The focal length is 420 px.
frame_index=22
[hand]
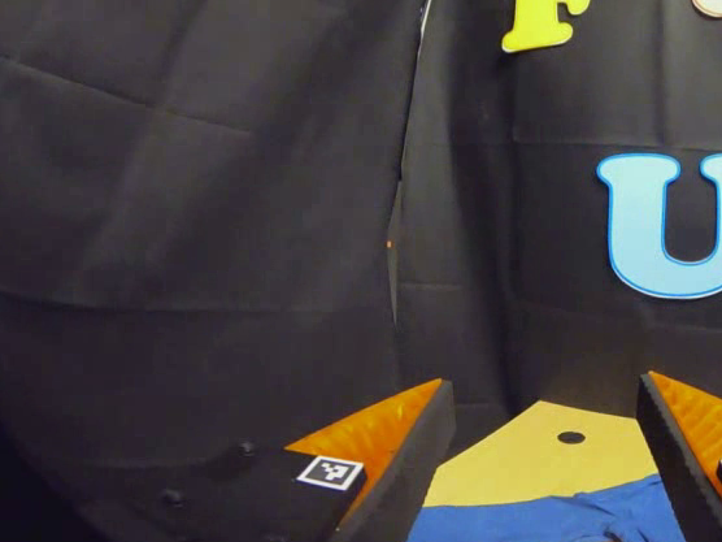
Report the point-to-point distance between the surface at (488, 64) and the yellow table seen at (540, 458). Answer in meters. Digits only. 0.969
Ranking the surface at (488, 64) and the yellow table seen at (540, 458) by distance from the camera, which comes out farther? surface at (488, 64)
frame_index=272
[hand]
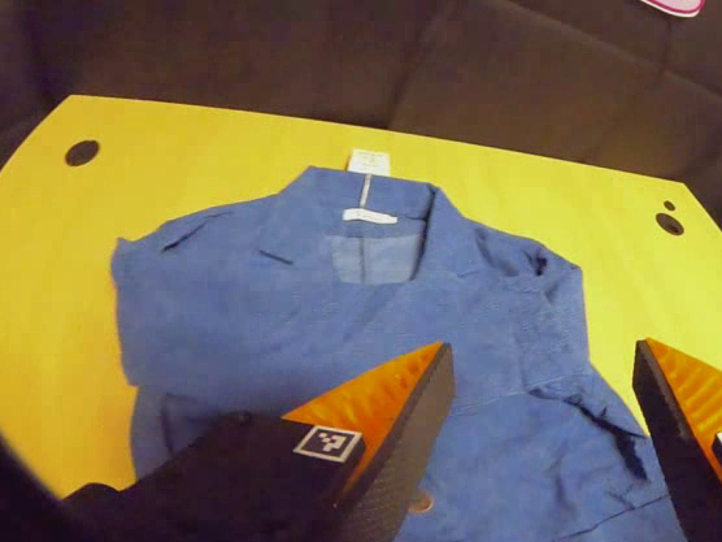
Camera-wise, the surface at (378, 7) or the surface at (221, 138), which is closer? surface at (378, 7)
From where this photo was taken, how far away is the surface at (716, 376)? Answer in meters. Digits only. 0.088
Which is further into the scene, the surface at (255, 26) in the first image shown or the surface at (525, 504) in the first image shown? surface at (255, 26) in the first image shown
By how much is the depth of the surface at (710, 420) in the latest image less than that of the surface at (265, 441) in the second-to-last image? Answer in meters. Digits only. 0.757
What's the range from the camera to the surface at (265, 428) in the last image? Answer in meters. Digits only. 0.098
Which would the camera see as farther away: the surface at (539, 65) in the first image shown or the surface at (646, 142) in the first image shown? surface at (539, 65) in the first image shown
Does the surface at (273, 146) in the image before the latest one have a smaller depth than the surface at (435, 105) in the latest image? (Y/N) N
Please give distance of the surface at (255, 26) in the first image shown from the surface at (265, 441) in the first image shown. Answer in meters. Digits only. 0.959
